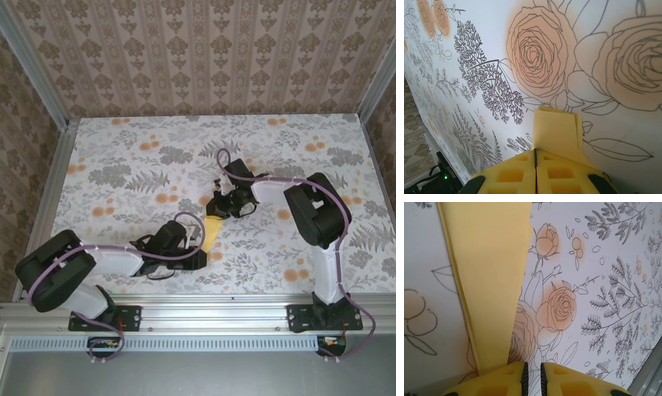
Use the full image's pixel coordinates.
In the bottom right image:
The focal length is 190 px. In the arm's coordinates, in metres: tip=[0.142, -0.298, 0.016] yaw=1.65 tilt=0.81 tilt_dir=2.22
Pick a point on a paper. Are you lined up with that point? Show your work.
Paper: pixel (489, 270)
Going straight down, the gripper lands at: (525, 366)
Error right in the image: about -0.020 m
Error up in the image: about 0.048 m
Image right, in the arm's axes = (cos(yaw), sin(yaw)) = (cos(1.65), sin(1.65)) = (-0.079, 0.997)
Image up, in the arm's axes = (-sin(yaw), cos(yaw)) = (-0.997, -0.079)
Move = error right * image right + error up * image up = -0.020 * (-0.079, 0.997) + 0.048 * (-0.997, -0.079) = (-0.046, -0.024) m
Goal = tip + move = (0.142, -0.298) + (-0.046, -0.024) = (0.096, -0.322) m
Distance to move = sqrt((-0.046)^2 + (-0.024)^2) = 0.052 m
Lined up (within 0.02 m)? 0.052 >= 0.02, so no
